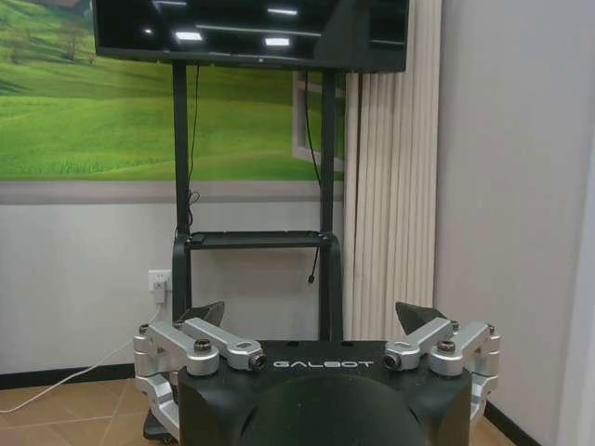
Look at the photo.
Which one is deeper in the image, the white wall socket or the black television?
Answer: white wall socket
